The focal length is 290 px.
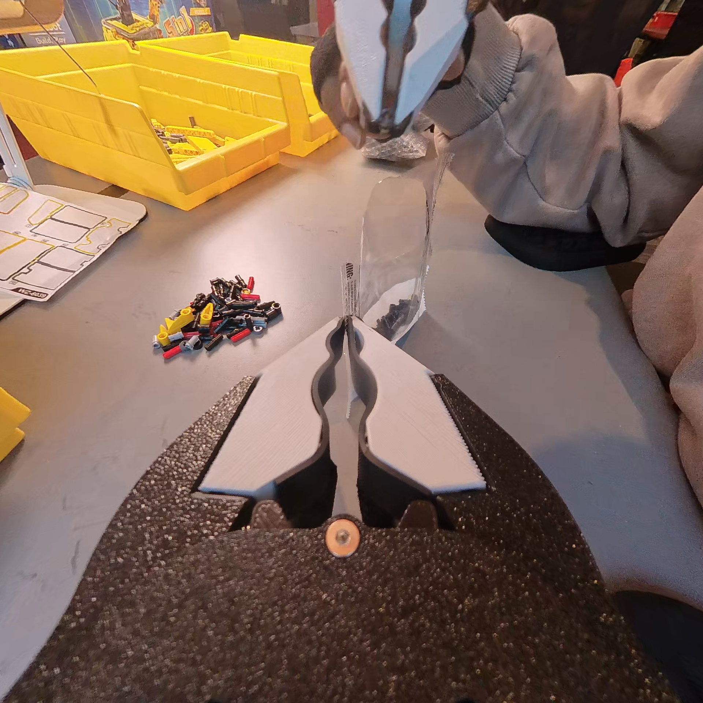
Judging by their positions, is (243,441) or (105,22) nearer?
(243,441)

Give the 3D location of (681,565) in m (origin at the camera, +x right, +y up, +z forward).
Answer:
(0.181, -0.117, 0.162)

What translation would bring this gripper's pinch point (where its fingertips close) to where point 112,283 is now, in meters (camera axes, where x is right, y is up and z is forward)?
(-0.217, 0.047, 0.115)

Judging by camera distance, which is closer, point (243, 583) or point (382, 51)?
point (243, 583)

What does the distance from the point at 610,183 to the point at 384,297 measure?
1.079 feet

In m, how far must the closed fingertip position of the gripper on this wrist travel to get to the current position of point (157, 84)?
0.577

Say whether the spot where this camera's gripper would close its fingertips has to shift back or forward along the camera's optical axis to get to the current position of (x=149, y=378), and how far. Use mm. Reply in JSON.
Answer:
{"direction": "forward", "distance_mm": 58}

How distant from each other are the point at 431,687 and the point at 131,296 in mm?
316

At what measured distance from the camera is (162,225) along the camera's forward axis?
33.1 centimetres

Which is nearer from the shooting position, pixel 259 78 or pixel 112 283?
pixel 112 283

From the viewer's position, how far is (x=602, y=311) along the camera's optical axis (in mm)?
292

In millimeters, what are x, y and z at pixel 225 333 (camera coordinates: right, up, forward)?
(-103, 14, 240)

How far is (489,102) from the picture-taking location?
25.2cm

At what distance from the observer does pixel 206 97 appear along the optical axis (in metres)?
0.438

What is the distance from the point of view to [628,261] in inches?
14.05

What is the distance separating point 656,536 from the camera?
0.170m

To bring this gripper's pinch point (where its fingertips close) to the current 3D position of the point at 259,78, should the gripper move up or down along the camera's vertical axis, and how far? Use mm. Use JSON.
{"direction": "up", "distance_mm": 353}

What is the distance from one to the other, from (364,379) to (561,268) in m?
0.332

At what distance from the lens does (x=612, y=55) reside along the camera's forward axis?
0.768 meters

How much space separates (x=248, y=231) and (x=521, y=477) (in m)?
0.352

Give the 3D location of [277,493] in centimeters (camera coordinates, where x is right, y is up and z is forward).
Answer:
(-1.6, -3.1, 6.4)

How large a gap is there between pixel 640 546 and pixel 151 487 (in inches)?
9.61

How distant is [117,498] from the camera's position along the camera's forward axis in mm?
163

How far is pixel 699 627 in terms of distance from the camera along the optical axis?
0.427ft

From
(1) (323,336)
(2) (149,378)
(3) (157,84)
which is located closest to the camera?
(1) (323,336)

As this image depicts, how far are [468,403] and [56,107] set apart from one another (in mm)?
495

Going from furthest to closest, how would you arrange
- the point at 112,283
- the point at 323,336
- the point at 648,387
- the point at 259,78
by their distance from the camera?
the point at 259,78
the point at 112,283
the point at 648,387
the point at 323,336
